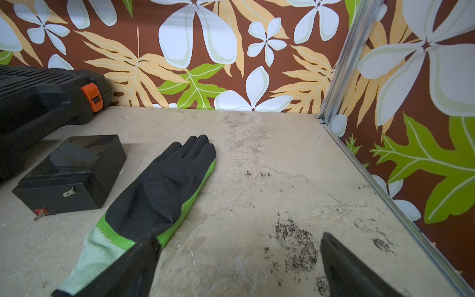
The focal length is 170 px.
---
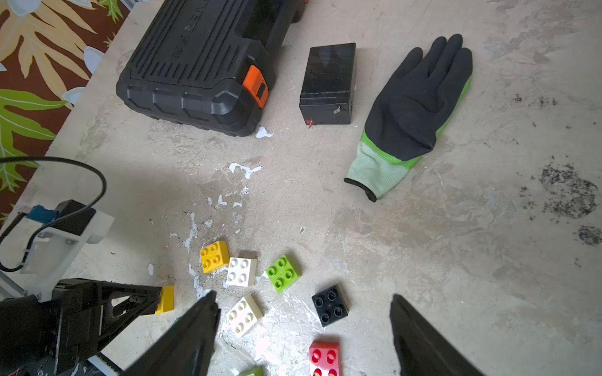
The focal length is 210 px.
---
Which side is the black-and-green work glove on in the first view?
left
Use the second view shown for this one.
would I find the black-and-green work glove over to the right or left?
right
